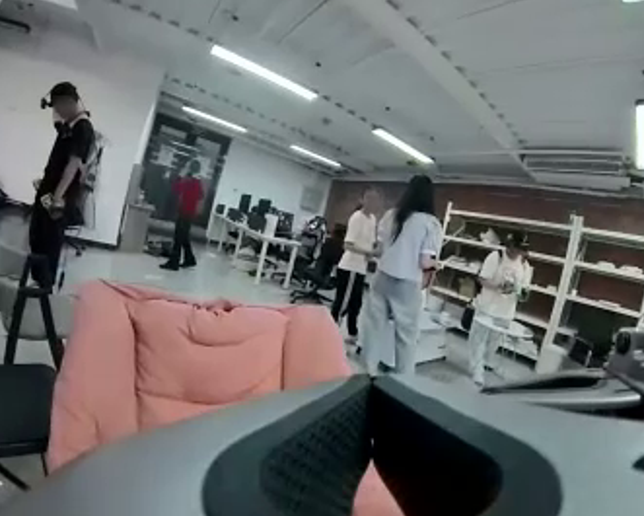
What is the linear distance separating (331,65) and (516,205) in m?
3.421

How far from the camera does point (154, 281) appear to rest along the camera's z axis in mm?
3354

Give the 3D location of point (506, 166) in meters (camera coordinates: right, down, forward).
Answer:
(2.913, -1.454, 3.958)

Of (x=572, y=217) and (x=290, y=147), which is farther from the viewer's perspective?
(x=290, y=147)

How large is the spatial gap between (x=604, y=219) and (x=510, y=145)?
5.484 ft

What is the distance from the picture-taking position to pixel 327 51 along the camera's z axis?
2.705m

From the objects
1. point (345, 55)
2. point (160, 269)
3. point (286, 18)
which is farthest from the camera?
point (160, 269)

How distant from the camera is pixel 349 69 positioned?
294.1 centimetres

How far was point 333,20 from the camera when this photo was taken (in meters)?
2.164

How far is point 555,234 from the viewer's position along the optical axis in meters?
3.335

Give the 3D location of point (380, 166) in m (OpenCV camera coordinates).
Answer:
(1.060, -1.707, 5.214)

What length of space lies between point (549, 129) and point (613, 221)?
157.3 cm

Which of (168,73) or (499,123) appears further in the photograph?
(168,73)

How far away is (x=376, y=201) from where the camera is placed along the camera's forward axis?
2.597 meters

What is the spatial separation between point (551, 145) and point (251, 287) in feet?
15.010

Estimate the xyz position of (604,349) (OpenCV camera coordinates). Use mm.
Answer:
(3198, 1146, 2419)

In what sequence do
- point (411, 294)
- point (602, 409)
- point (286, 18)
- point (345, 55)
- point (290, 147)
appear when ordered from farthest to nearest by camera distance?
1. point (290, 147)
2. point (345, 55)
3. point (286, 18)
4. point (411, 294)
5. point (602, 409)

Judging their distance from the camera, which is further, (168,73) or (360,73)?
(168,73)

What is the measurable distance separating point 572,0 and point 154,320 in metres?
2.627

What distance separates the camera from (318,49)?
8.878ft

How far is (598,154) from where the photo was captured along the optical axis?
2487 mm

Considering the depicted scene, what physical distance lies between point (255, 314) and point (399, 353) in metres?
1.572

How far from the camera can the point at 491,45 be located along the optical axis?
71.45 inches
